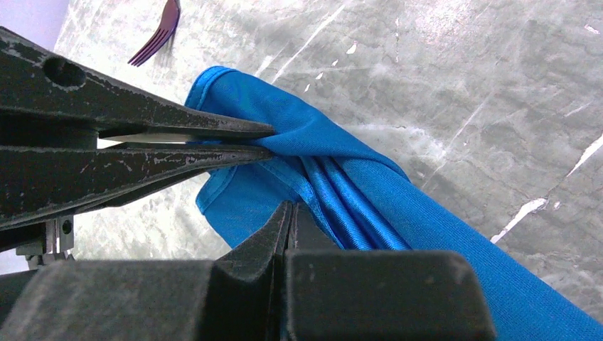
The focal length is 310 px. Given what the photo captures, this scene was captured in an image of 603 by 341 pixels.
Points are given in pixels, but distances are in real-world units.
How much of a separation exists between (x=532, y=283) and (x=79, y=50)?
459 mm

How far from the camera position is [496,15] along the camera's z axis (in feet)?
0.381

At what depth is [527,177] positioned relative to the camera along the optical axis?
0.352 feet

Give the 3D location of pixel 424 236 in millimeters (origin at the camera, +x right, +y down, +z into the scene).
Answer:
(43, 24, 111)

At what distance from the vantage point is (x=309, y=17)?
0.167 metres

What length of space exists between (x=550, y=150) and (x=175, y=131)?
12.9 centimetres

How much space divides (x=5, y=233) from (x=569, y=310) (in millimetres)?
192

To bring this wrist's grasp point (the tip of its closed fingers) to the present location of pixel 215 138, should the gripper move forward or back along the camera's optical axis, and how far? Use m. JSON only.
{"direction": "back", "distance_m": 0.027}

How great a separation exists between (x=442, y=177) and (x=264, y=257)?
81 millimetres

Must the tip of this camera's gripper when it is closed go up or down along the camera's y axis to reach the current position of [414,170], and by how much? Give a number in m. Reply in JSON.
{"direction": "up", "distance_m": 0.018}

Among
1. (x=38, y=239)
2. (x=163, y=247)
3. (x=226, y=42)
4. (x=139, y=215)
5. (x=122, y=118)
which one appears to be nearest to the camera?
(x=122, y=118)

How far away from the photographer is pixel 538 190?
0.105 metres

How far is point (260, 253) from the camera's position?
0.271 feet

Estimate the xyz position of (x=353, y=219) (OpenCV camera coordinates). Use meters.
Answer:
(0.019, 0.021, 0.127)

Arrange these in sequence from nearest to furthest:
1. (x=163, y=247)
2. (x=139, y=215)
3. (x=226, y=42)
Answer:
(x=226, y=42), (x=163, y=247), (x=139, y=215)

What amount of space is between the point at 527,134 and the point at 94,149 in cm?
14.1

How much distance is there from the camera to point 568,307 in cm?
9.4

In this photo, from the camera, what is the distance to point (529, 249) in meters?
0.106

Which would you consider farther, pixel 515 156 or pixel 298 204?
pixel 298 204

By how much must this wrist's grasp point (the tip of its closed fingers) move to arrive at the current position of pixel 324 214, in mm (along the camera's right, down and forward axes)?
(13, 1, -14)

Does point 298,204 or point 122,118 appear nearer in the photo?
point 122,118

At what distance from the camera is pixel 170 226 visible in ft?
0.745

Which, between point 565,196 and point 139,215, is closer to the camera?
point 565,196

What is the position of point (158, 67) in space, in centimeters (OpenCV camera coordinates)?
(-12.3, -8.3, 25.2)

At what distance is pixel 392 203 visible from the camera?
11.8 cm

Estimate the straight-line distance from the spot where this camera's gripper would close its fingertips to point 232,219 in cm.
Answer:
3.7

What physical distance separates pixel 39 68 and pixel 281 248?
0.077 m
